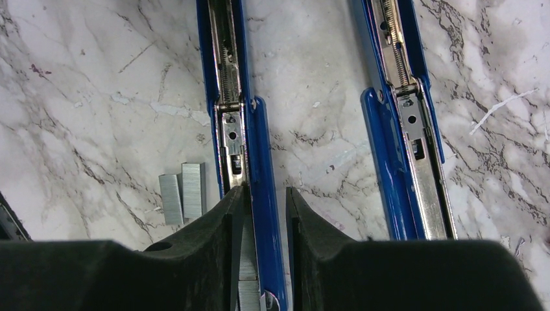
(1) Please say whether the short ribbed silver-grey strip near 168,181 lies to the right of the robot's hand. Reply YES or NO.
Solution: NO
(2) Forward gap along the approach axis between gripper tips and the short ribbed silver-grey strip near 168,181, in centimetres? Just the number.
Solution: 2.2
